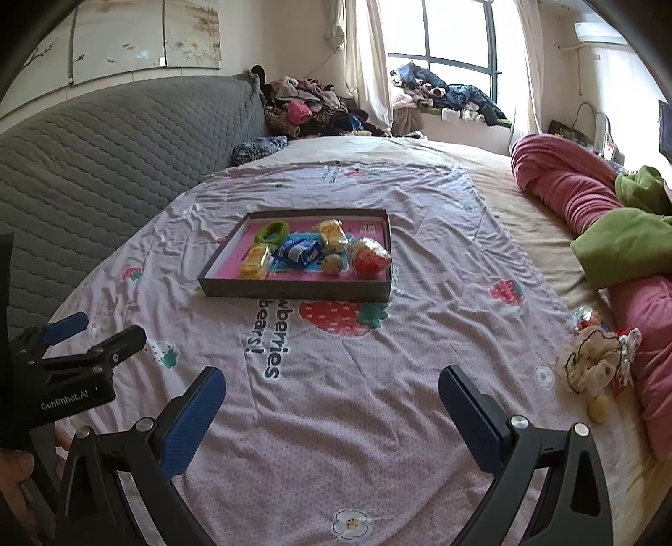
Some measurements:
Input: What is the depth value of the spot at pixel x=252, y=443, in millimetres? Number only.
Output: 204
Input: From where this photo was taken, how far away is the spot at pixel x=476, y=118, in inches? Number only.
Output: 76.4
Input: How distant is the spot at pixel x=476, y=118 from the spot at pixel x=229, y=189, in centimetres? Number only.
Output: 266.6
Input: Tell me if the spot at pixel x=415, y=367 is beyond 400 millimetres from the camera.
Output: no
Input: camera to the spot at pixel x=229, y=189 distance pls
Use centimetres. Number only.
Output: 75.0
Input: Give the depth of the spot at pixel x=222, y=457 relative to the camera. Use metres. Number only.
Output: 0.191
